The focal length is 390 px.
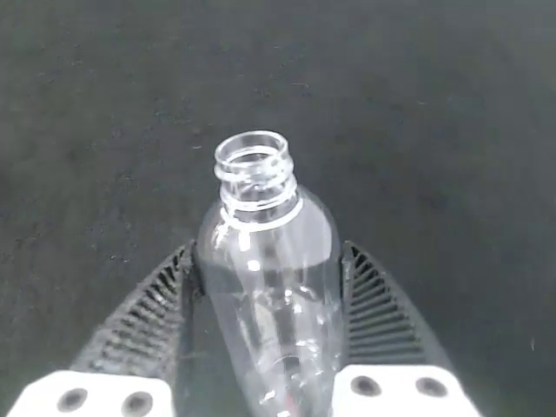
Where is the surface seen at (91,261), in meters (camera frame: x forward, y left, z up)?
(0.226, 0.104, -0.032)

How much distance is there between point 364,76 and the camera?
249 mm

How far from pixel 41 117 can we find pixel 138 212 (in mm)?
88

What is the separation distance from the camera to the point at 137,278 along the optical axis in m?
0.223

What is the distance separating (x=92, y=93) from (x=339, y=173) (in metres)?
0.162

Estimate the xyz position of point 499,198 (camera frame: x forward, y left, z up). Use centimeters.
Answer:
(23.2, -13.2, 0.3)

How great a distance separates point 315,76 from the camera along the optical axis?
24.9 cm

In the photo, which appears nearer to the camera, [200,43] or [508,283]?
[508,283]

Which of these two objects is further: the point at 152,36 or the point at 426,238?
the point at 152,36

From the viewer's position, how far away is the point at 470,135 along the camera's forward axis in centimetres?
24.0

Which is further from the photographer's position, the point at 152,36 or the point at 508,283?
the point at 152,36

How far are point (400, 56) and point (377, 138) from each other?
0.058 metres

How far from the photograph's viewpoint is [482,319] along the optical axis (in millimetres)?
218

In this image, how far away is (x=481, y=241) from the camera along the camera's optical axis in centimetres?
22.7

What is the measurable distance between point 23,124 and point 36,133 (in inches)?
0.40

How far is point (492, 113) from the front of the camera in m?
0.243

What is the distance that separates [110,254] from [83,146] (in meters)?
0.070

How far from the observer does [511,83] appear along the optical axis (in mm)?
247

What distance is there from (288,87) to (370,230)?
0.102m

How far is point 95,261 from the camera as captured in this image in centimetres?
22.6

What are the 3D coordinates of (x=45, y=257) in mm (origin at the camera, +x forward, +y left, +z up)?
(227, 131, -31)
